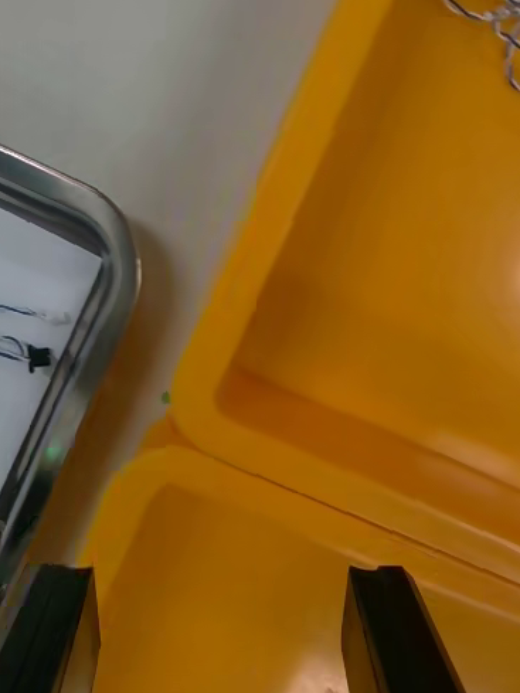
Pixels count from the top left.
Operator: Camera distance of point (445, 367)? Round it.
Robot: roughly 27 cm
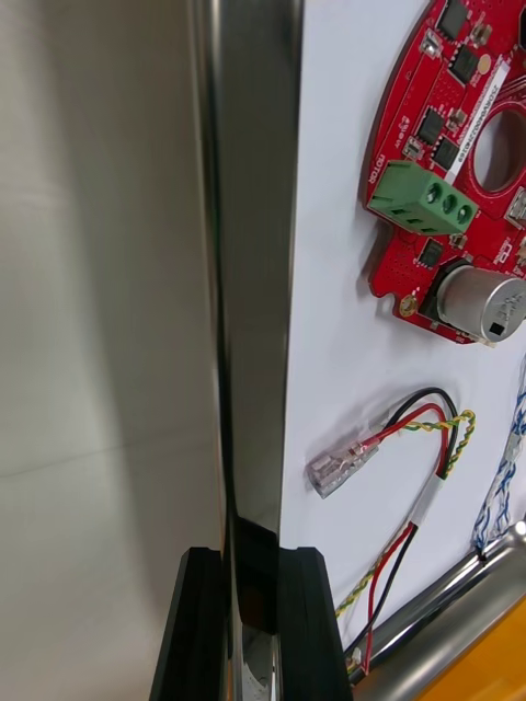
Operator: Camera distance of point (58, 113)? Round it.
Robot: roughly 8 cm
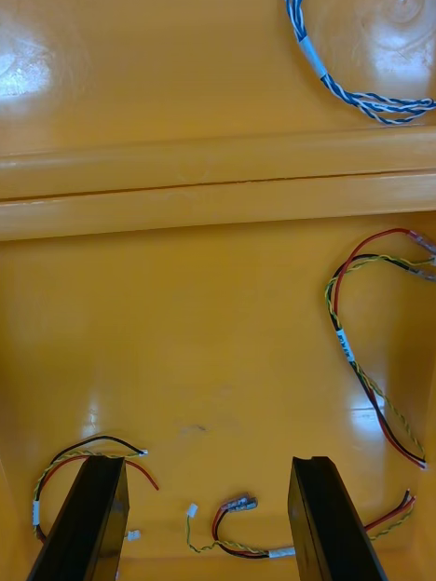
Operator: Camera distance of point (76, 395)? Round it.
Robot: roughly 24 cm
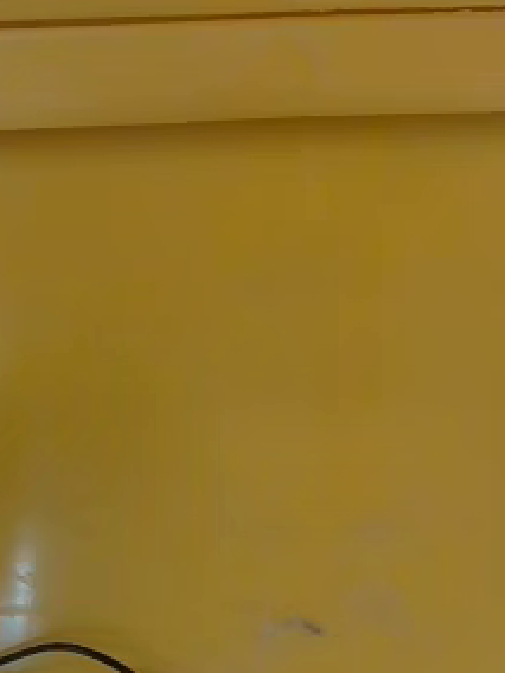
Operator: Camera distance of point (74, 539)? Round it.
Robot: roughly 25 cm
